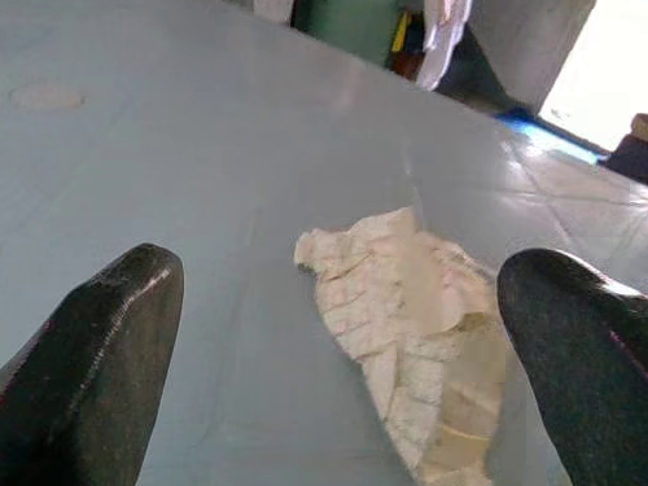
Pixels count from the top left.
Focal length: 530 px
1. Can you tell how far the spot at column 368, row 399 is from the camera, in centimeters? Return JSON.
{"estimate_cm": 20.1}
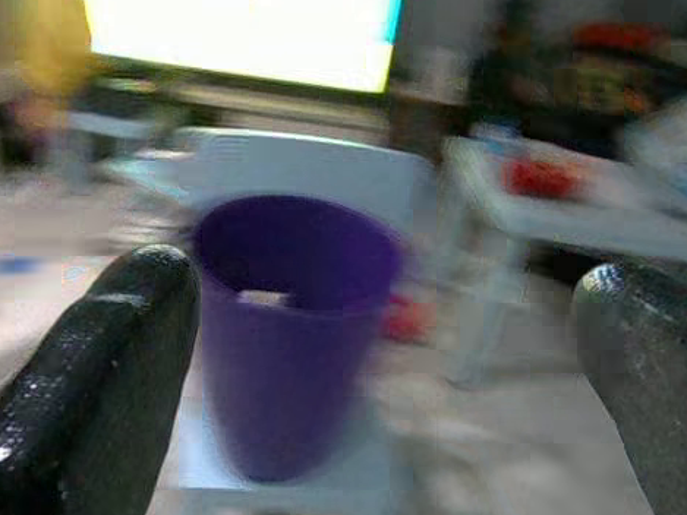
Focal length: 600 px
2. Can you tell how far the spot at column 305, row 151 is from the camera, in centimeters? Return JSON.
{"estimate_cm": 89.7}
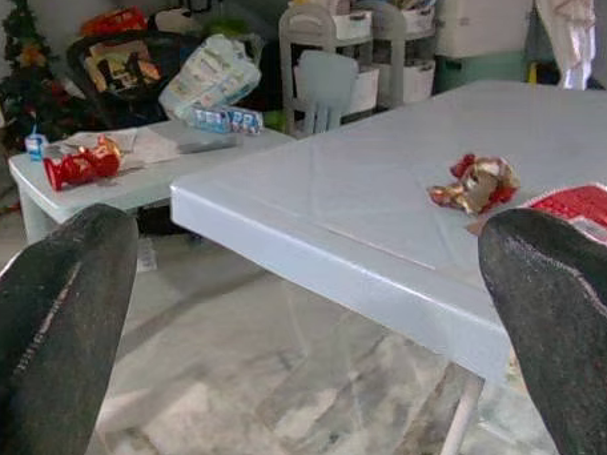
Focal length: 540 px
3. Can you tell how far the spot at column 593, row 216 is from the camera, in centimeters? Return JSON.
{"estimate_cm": 44.5}
